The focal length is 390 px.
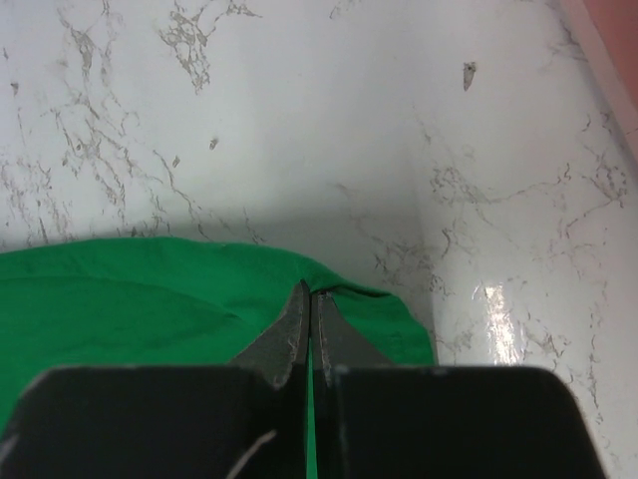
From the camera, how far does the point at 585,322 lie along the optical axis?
0.576 ft

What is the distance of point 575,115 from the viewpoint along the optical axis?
6.75 inches

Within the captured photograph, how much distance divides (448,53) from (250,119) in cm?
10.8

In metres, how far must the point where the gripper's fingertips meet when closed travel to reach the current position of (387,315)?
0.067

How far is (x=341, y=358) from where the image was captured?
8.0cm

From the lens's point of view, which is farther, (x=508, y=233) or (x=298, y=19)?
(x=298, y=19)

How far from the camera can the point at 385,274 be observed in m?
0.203

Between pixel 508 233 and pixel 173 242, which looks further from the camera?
pixel 173 242

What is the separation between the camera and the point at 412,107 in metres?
0.193

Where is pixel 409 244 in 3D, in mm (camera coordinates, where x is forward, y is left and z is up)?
(198, -47, -2)

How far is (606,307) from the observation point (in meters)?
0.173

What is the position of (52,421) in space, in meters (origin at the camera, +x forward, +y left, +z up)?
(0.031, 0.021, -0.015)

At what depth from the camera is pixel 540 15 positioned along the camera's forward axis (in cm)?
17.3

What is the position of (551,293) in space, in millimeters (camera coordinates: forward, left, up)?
(179, -109, -25)

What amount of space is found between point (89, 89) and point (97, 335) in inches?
6.40

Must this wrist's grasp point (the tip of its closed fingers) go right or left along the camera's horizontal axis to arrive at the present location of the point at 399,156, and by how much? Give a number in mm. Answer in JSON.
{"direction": "right", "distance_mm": 43}

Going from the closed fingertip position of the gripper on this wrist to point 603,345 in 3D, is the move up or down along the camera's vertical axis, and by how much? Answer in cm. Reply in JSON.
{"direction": "down", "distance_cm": 2.7}

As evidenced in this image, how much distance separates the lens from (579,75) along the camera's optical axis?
0.170m

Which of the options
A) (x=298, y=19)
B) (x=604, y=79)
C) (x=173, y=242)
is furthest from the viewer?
(x=173, y=242)

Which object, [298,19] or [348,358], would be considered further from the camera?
[298,19]

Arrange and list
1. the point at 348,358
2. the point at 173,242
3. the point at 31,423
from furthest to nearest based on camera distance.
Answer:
1. the point at 173,242
2. the point at 348,358
3. the point at 31,423

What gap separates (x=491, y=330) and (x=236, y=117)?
0.177 m

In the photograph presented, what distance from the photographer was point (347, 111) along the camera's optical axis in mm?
203

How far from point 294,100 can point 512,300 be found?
0.151 m

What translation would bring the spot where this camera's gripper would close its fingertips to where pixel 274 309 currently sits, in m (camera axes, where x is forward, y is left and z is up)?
(0.069, 0.022, -0.018)

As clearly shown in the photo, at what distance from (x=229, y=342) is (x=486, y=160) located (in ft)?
0.567

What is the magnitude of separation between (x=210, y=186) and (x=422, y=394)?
0.216 meters
